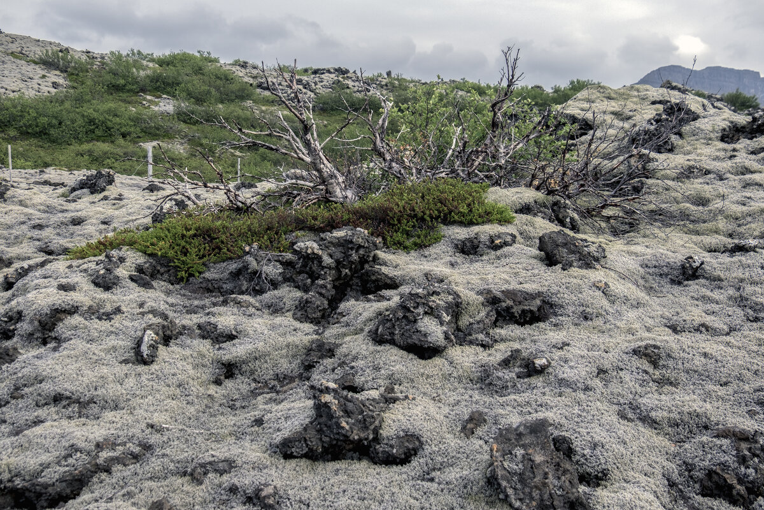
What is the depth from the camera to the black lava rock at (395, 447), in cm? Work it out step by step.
Edge pixels: (370, 457), (422, 442)
Actual size parallel to the image plane ~ 36.6 cm
Size in pixels = sqrt((422 - 370)**2 + (457 - 442)**2) = 54 px
Focal length ~ 430 px
Distance = focal length * actual size / size in pixels = 430 * 36.6 / 54 = 291.4 cm
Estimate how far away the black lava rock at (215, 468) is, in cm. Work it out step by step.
Edge pixels: (191, 477), (234, 460)
Actual size parallel to the image plane ~ 30.4 cm
Size in pixels = sqrt((234 - 191)**2 + (477 - 460)**2) = 46 px
Distance = focal length * actual size / size in pixels = 430 * 30.4 / 46 = 284.2 cm
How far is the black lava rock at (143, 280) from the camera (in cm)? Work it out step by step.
Edge pixels: (128, 276), (153, 284)
Actual size parallel to the image plane ~ 32.8 cm
Size in pixels = sqrt((153 - 128)**2 + (284 - 276)**2) = 26 px
Distance = focal length * actual size / size in pixels = 430 * 32.8 / 26 = 542.5 cm
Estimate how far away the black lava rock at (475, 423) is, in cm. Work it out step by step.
Edge pixels: (462, 432), (483, 412)
Actual size parallel to the image plane ~ 20.7 cm
Size in pixels = sqrt((483 - 462)**2 + (432 - 412)**2) = 29 px
Distance = focal length * actual size / size in pixels = 430 * 20.7 / 29 = 306.9 cm
